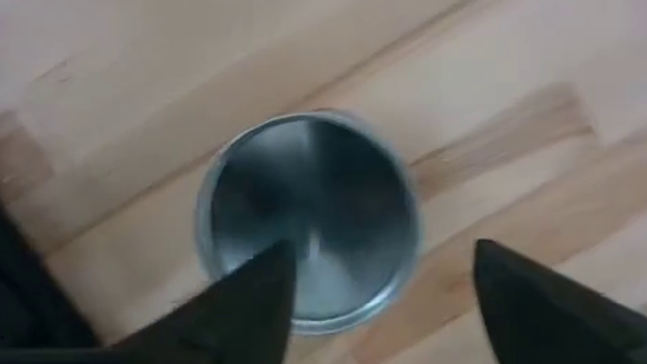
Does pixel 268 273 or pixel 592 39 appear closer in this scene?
pixel 268 273

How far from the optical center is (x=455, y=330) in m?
0.24

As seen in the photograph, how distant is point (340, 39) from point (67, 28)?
0.13 m

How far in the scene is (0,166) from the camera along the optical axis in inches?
9.28

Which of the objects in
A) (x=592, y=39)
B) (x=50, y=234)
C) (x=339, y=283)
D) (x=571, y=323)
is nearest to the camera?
(x=571, y=323)

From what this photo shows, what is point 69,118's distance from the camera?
0.23m

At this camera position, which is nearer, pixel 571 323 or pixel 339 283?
pixel 571 323

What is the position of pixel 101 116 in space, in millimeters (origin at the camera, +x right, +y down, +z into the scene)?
(-111, -33, 230)

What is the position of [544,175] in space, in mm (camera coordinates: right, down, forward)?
(114, -4, 225)

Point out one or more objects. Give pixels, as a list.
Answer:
- can (308,220)

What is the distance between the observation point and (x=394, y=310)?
24.1cm

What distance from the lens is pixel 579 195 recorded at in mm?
226

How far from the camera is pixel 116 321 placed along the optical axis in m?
0.25

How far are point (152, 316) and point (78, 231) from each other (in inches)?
2.33

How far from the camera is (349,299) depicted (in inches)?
5.18

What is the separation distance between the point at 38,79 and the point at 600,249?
11.91 inches

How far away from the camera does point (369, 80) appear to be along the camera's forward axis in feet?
0.73

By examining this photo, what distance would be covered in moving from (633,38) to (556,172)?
0.07m
